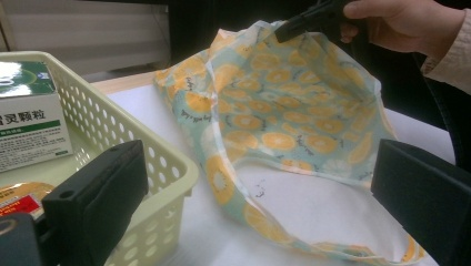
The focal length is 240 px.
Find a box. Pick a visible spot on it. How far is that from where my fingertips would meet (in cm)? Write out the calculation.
Where the fingertips would meet: at (257, 146), depth ≈ 11.2 cm
Box: at (34, 139), depth ≈ 23.1 cm
Forward = object depth - fingertip depth = 23.1 - 11.2 = 11.9 cm
Right of the fingertips ≈ -20.4 cm
Down from the fingertips ≈ 0.0 cm
Distance = √(forward² + right² + down²) = √(11.9² + (-20.4)² + 0.0²) = 23.6 cm
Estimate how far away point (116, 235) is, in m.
0.069
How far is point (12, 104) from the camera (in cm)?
20.8
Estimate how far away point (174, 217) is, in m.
0.174
